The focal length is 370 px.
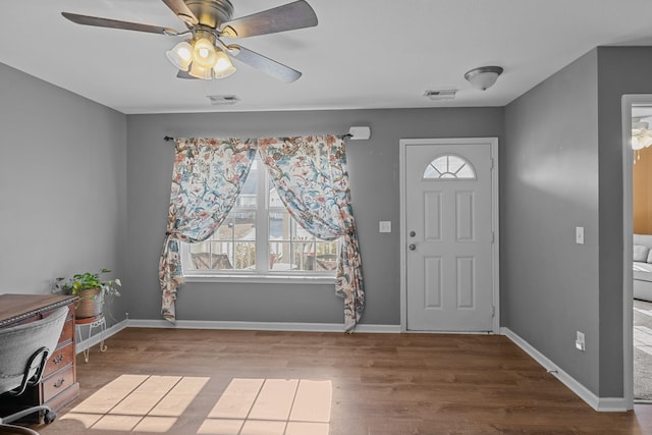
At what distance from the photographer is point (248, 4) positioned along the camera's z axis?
2.01 metres

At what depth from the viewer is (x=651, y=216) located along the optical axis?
5.97 meters

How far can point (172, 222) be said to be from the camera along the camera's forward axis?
413cm

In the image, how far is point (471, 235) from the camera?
13.1ft

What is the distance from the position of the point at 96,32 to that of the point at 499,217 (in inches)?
151

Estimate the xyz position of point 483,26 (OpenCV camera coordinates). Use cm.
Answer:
(96, -116, 227)

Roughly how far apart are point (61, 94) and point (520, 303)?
15.5ft

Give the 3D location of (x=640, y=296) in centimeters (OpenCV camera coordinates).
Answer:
(434, 110, 517)

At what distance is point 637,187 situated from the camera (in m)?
6.11

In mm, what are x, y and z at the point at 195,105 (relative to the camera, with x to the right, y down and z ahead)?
(-1377, -1179, 3938)

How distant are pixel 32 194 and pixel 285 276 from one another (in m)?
2.41

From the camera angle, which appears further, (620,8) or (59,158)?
(59,158)

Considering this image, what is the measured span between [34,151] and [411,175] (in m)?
3.45

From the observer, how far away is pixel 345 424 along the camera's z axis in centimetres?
236

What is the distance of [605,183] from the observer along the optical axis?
2.51 meters

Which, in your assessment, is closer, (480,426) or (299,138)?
(480,426)

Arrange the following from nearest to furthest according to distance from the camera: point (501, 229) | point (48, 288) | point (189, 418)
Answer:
point (189, 418), point (48, 288), point (501, 229)

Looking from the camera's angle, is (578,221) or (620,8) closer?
(620,8)

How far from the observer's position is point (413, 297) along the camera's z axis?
159 inches

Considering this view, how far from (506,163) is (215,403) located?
3.52 m

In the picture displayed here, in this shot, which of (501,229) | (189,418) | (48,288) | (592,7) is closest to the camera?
(592,7)

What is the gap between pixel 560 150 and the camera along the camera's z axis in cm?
296

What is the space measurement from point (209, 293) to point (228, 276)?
0.94 feet
